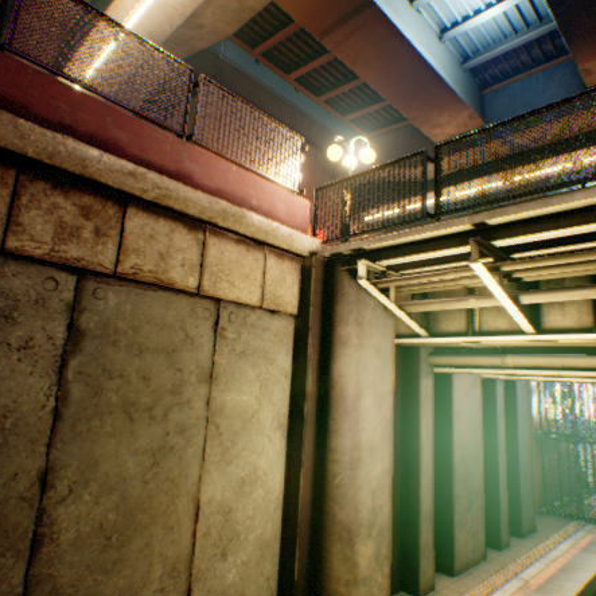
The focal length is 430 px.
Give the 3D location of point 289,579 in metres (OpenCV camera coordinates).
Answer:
(-0.13, 4.31, 6.69)

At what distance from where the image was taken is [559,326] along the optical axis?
6.80m

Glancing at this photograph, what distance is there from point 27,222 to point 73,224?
47cm

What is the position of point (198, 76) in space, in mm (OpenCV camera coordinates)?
(-4063, -9051, 17331)

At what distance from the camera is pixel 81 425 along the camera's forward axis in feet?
16.2

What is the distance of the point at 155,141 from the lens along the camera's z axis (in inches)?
240

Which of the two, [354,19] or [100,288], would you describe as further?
[354,19]

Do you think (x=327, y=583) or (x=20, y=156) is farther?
(x=327, y=583)

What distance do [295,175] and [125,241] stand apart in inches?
161

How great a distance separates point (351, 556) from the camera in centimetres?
682

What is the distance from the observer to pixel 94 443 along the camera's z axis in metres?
5.02

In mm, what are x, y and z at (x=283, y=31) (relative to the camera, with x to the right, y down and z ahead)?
(-505, -9023, 14391)

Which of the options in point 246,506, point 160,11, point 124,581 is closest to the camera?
point 124,581

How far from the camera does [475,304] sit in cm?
692

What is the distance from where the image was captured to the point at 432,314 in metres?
8.33

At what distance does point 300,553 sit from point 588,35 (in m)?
15.1

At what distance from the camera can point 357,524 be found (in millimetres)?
6979

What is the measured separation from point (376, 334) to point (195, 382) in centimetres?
340

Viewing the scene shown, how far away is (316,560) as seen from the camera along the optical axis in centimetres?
680

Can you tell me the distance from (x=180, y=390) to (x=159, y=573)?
7.34 ft

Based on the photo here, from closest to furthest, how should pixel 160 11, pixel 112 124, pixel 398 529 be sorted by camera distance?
1. pixel 112 124
2. pixel 398 529
3. pixel 160 11

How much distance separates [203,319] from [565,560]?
1059 centimetres

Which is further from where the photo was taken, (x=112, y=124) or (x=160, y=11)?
(x=160, y=11)
